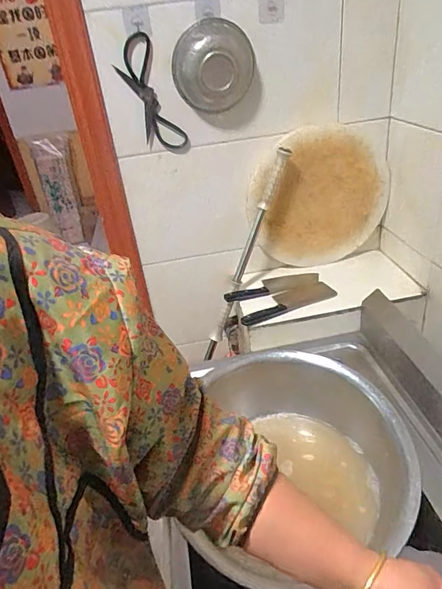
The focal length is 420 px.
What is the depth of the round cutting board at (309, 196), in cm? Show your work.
Edges: (248, 196), (389, 196)
Actual size ≈ 38.8 cm
Size in the image = 389 - 248 = 141 px
Depth = focal length · actual size / size in the image = 420 · 38.8 / 141 = 115.6 cm
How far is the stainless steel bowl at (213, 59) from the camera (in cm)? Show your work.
Edges: (214, 16), (214, 114)
Actual size ≈ 21.4 cm
Size in the image = 114 - 16 = 98 px
Depth = focal length · actual size / size in the image = 420 · 21.4 / 98 = 91.7 cm
